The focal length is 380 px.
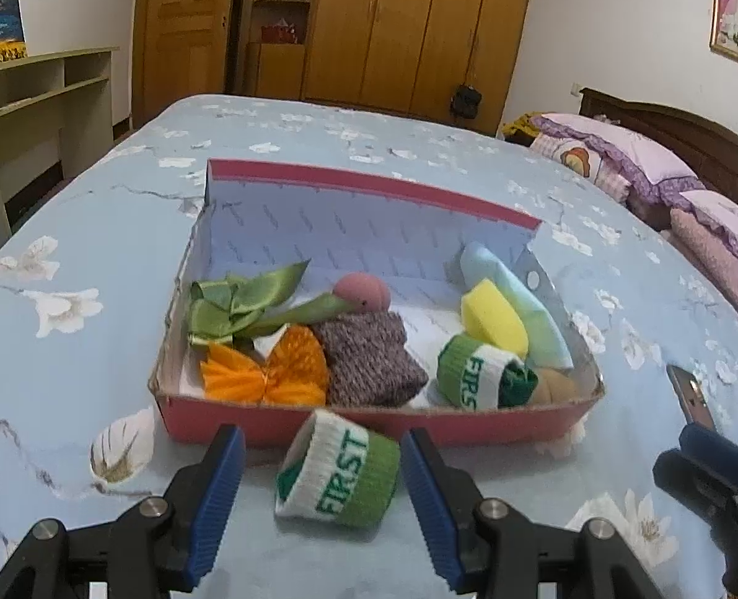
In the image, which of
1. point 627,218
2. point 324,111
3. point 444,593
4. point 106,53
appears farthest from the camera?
point 106,53

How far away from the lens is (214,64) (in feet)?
7.863

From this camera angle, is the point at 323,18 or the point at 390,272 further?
the point at 323,18

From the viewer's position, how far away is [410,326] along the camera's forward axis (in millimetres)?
290

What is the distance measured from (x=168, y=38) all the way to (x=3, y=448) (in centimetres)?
335.0

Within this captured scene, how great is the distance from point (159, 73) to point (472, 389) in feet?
11.204

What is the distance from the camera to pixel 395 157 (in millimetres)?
732

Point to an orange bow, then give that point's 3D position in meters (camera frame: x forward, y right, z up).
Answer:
[268, 372], at (0.196, -0.054, -0.039)

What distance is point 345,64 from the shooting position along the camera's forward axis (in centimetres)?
236.5

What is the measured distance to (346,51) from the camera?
230.8cm

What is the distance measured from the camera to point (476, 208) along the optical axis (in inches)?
11.68

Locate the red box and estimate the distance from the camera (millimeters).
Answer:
(274, 428), 171 millimeters

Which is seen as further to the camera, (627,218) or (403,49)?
(403,49)

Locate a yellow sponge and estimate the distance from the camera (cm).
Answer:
(491, 316), 23.3 cm

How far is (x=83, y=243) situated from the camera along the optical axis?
286 millimetres

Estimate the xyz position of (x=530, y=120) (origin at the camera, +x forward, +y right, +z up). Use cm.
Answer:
(152.4, 77.4, 84.3)

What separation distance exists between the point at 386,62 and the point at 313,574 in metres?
2.944

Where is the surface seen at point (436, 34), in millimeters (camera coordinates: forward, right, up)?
(2320, 572, 1997)

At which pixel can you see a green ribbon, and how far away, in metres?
(237, 307), 0.236 metres

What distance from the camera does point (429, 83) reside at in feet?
8.376

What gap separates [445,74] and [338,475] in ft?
10.033
